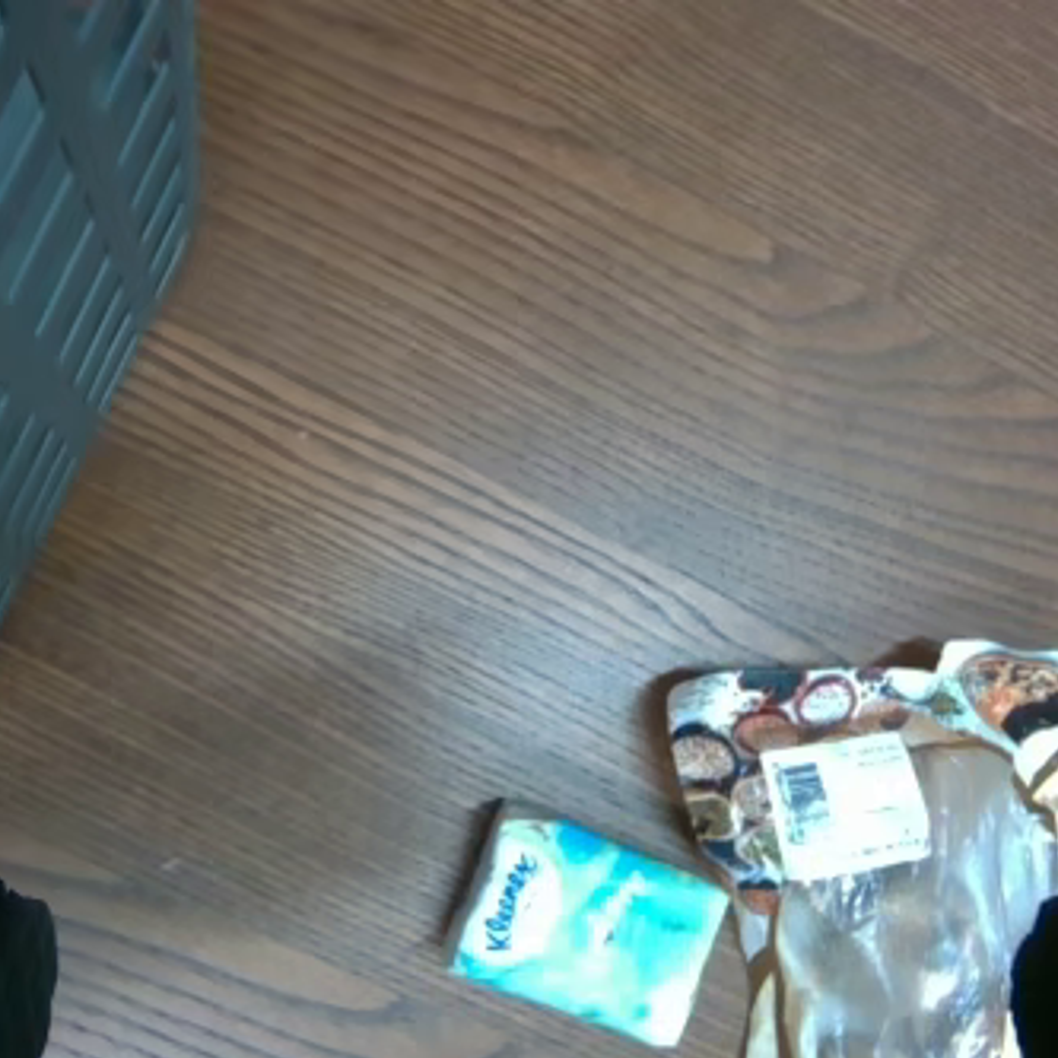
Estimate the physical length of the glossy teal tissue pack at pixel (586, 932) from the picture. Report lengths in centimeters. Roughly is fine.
7
